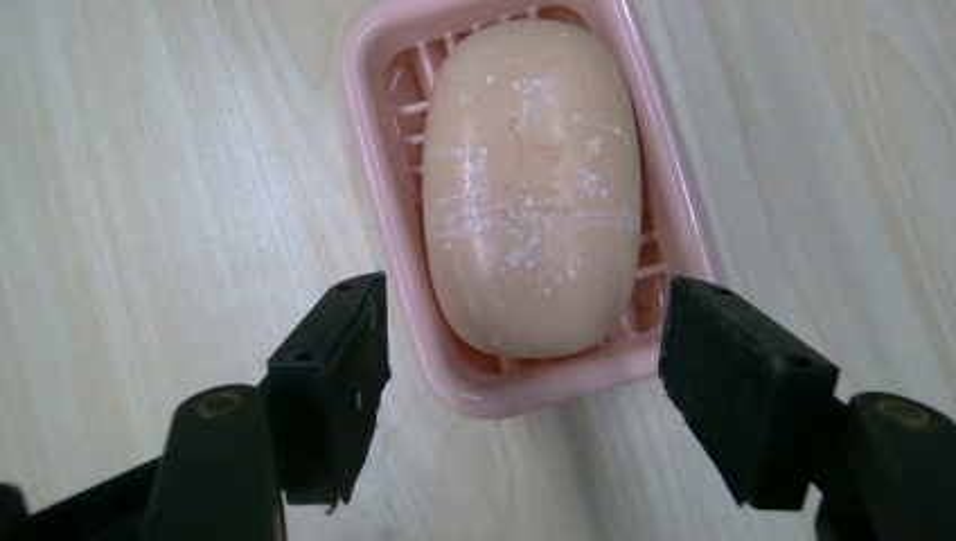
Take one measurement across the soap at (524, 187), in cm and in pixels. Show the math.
Real size ≈ 5.8 cm
Edges: (421, 207), (638, 166)
Size in pixels = √((638 - 421)² + (207 - 166)²) = 221 px
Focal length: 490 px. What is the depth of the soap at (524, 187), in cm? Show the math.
Distance from the camera = focal length × real size / size in pixels = 490 × 5.8 / 221 = 12.9 cm
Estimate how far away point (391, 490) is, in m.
0.165
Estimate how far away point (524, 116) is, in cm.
12.4
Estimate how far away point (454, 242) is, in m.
0.127
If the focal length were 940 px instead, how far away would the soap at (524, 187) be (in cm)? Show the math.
Distance from the camera = focal length × real size / size in pixels = 940 × 5.8 / 221 = 24.7 cm
